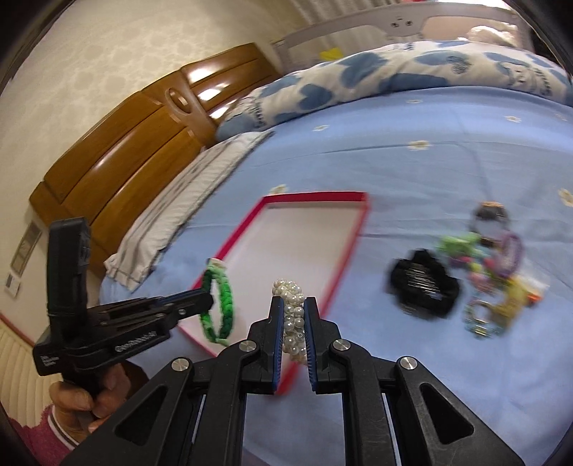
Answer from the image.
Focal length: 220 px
Taking the surface at <192, 134> as the reference, the surface at <280, 70> is farther away by 39.8 centimetres.
From the lens, the surface at <125, 241> is about 63.4 centimetres away.
By my estimate, the surface at <438, 264> is 18.3 centimetres from the camera.
The real-world distance between the surface at <313, 344> and the surface at <312, 73> is approximately 100.1 centimetres.
Of the surface at <312, 73> and the surface at <298, 62>, the camera is farther from the surface at <298, 62>.
Taking depth into account, the surface at <280, 70> and the surface at <125, 241> are 163.2 centimetres apart.
The depth of the surface at <313, 344> is 8.0 centimetres.
A straight line from the surface at <192, 134> to the surface at <438, 264> would be 115.9 centimetres long.
